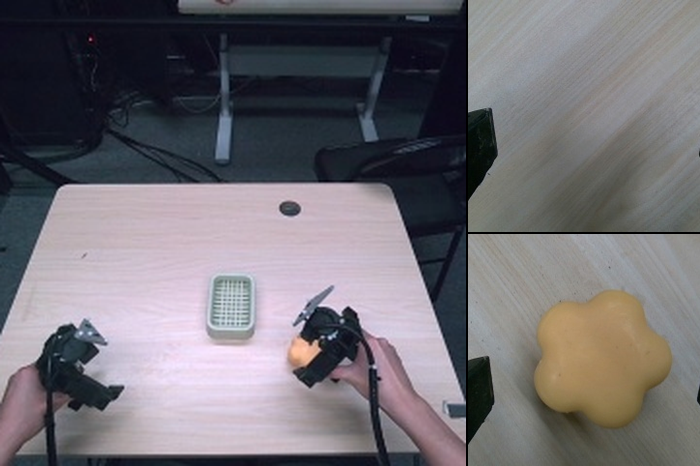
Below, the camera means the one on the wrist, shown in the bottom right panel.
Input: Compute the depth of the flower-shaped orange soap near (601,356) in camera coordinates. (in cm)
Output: The flower-shaped orange soap near (601,356) sits about 9.2 centimeters away.
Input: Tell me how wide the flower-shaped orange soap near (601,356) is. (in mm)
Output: About 59 millimeters, judging by the image.
